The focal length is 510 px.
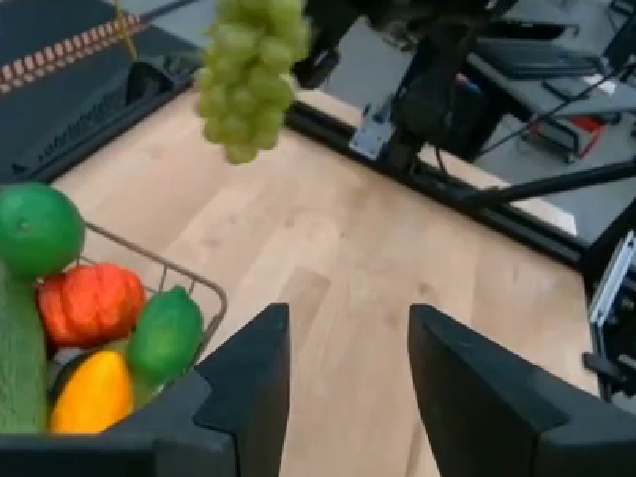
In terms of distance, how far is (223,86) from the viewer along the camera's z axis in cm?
27.5

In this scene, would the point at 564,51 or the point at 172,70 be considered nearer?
the point at 172,70

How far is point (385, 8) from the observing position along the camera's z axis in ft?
1.067

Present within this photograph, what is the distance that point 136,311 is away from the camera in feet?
1.258

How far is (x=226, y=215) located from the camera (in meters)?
0.659

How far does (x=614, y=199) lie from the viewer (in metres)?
3.178

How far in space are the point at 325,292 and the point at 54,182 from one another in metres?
0.349

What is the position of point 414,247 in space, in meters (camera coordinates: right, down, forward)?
(0.139, 0.013, 0.747)

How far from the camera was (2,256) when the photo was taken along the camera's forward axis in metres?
0.335

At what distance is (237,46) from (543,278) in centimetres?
69.0

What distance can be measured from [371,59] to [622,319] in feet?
9.981

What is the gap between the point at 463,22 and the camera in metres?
0.376

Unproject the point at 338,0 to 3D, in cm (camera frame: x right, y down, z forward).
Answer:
(1.2, -14.1, 30.3)

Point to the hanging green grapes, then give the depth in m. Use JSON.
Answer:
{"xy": [246, 57], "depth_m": 0.267}

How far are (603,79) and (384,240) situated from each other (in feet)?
3.512

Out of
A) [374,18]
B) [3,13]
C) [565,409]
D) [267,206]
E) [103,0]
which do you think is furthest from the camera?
[103,0]

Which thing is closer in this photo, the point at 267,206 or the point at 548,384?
the point at 548,384

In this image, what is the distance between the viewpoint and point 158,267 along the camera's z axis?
1.844 feet
